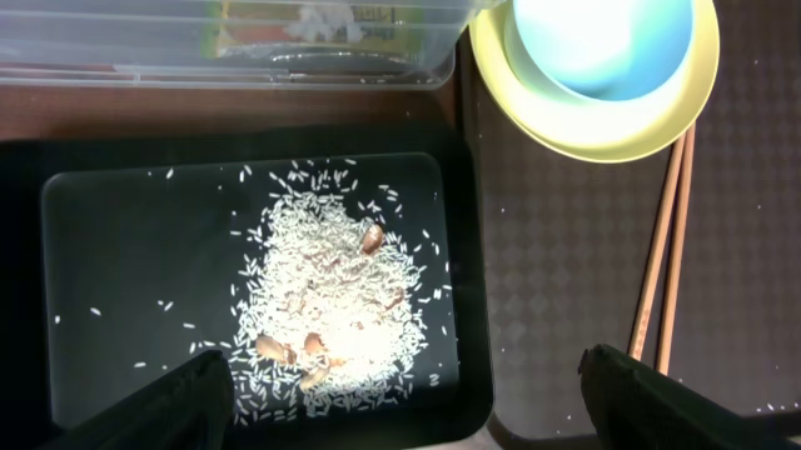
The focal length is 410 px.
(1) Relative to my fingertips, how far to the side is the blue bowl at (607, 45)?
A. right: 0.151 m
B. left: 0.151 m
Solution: A
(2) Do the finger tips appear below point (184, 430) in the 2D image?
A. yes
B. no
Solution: B
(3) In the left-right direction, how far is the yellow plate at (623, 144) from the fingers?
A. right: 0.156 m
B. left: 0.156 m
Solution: A
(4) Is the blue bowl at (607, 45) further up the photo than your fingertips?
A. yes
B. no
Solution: A
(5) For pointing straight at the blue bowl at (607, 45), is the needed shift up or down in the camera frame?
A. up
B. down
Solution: A
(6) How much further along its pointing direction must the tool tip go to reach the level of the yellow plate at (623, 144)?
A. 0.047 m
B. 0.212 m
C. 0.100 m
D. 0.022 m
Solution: B
